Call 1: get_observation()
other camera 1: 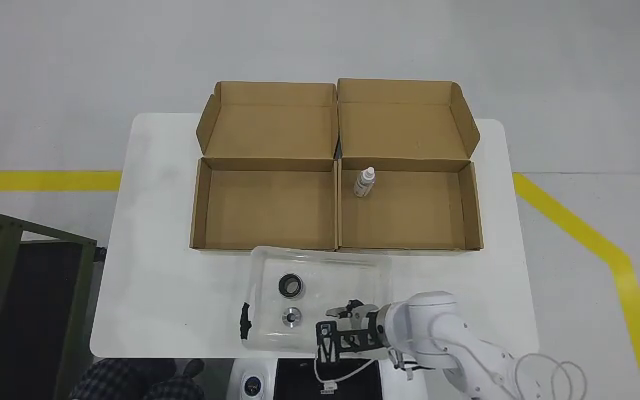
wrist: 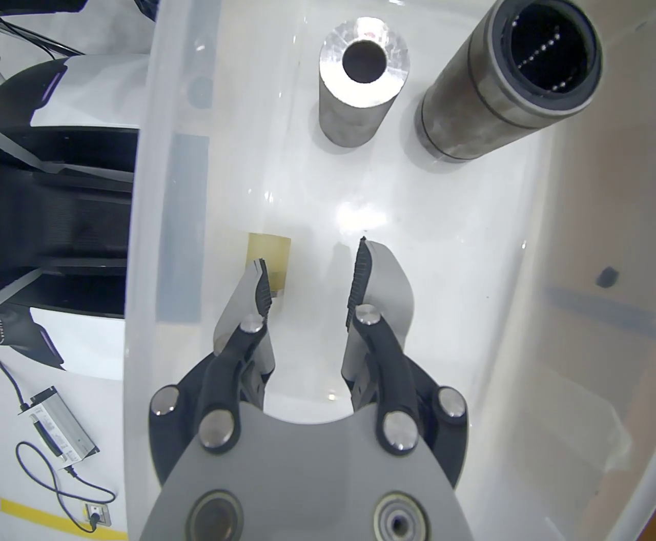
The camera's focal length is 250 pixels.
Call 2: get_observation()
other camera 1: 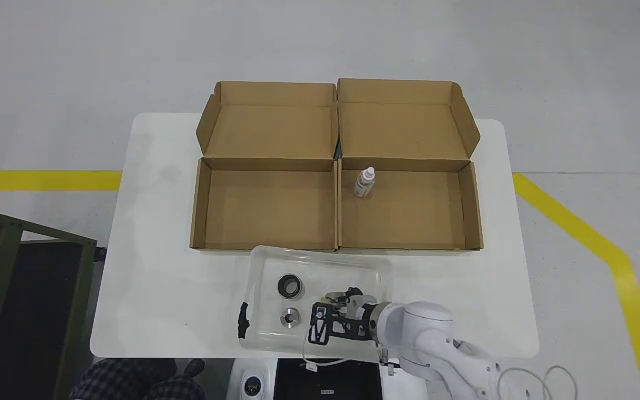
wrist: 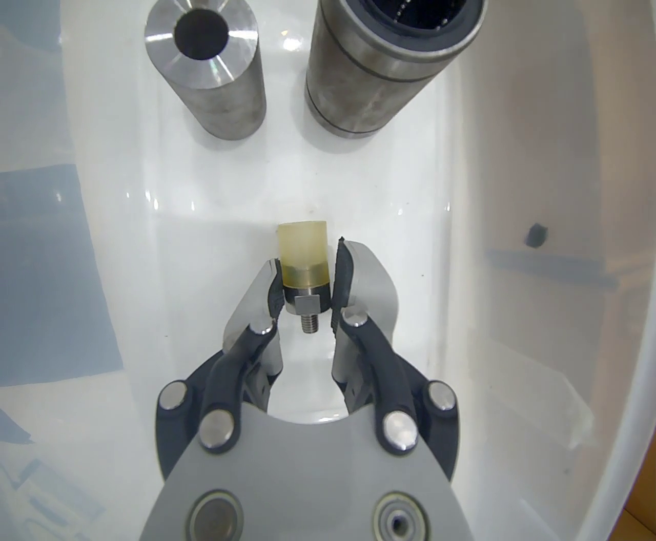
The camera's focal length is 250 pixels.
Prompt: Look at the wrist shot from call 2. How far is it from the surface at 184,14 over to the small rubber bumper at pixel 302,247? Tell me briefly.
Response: Estimated: 9.3 cm.

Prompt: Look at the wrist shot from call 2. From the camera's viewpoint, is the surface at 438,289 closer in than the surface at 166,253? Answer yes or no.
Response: no

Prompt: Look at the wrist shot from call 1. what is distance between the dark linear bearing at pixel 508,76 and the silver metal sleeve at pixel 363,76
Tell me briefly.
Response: roughly 5.8 cm

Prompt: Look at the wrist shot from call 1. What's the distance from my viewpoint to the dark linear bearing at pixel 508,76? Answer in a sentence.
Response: It's roughly 7.8 cm from the lens.

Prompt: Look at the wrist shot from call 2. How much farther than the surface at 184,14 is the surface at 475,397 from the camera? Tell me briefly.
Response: About 8.1 cm.

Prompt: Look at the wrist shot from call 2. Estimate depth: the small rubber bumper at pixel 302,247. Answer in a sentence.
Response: It's 11.3 cm away.

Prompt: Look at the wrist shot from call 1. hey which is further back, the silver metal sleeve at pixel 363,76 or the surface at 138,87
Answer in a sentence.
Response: The surface at 138,87 sits farther back.

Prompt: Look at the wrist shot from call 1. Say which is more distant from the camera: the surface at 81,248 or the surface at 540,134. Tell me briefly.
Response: Farther: the surface at 81,248

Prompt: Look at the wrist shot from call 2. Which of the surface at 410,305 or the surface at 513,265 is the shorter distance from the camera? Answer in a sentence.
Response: The surface at 513,265 is the nearer one.

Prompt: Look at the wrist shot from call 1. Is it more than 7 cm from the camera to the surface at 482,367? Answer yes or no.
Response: yes

